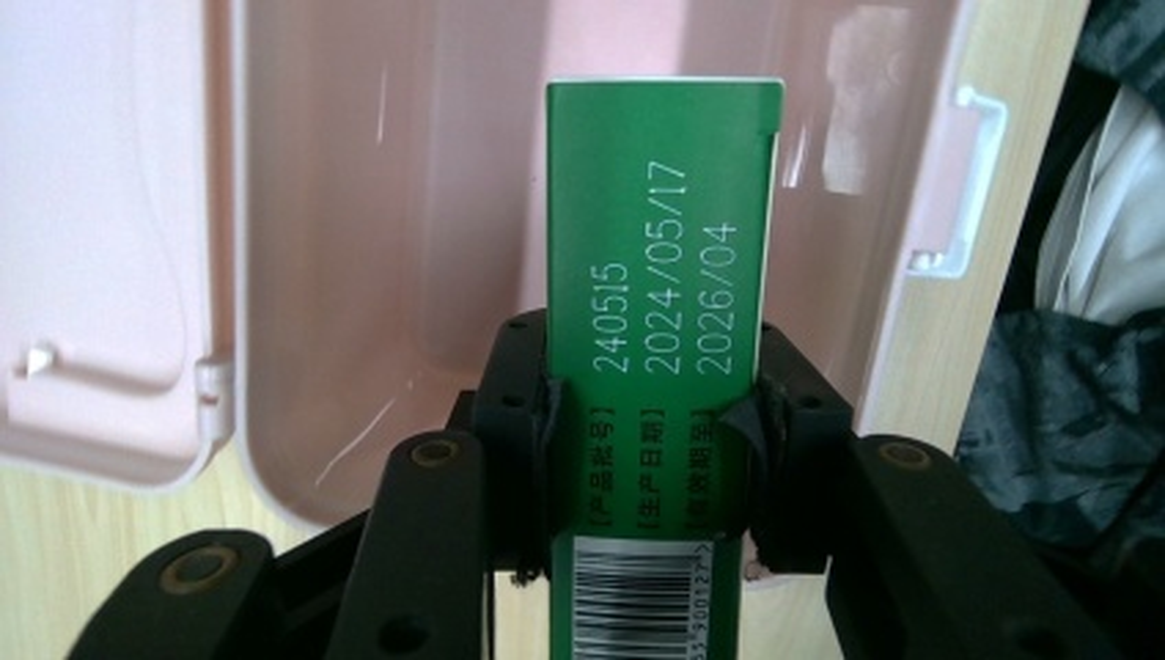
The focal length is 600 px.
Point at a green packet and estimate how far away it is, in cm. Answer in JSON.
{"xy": [660, 144], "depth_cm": 7.6}
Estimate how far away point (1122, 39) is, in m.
0.276
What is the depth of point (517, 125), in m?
0.252
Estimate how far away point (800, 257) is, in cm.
26.1
